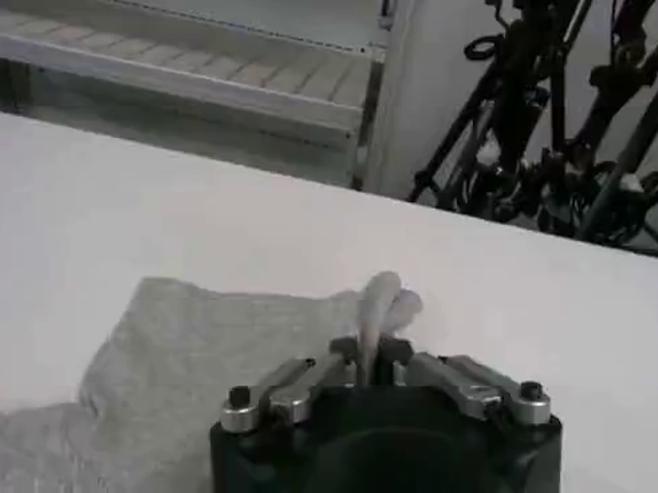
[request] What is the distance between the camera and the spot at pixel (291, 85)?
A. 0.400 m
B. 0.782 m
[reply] B
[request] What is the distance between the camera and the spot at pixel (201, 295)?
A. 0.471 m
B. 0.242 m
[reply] B
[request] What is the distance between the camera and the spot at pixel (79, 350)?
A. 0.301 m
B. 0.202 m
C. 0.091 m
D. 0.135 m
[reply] B
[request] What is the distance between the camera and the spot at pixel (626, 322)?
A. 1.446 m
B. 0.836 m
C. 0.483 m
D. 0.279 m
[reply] D
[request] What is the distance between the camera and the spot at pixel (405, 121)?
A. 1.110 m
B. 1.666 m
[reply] A
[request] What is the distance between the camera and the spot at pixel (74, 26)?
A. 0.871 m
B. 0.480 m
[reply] A
